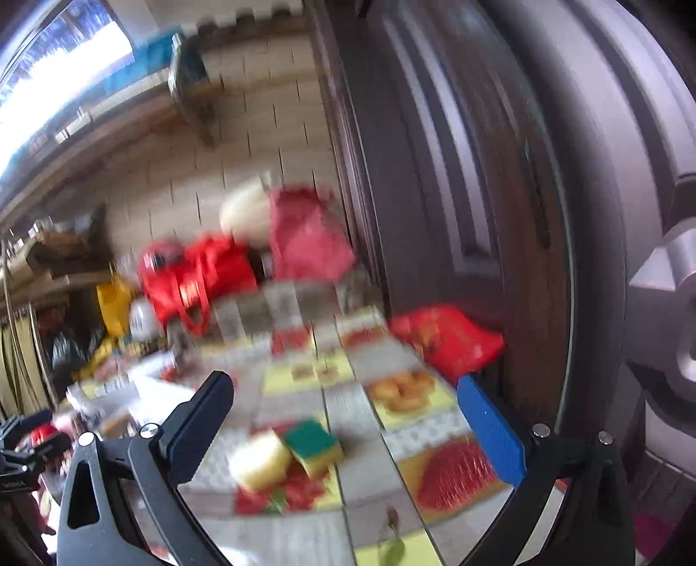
### Estimate depth: pixel (176, 345).
I'd estimate 779 millimeters.

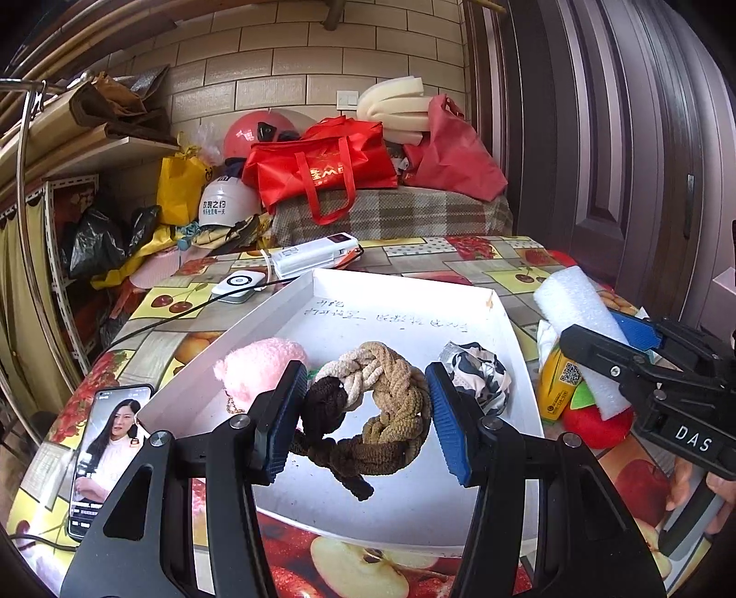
### Estimate depth: pixel (255, 298).
I'd estimate 393 millimeters.

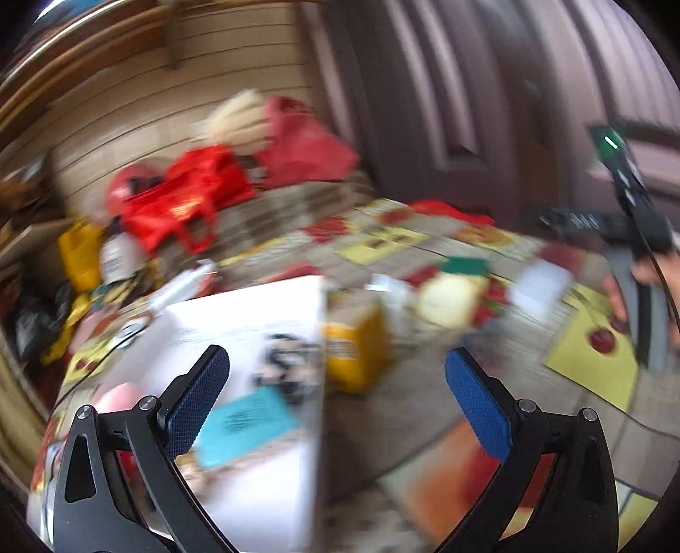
### Estimate depth: pixel (464, 361).
I'd estimate 91 millimeters.

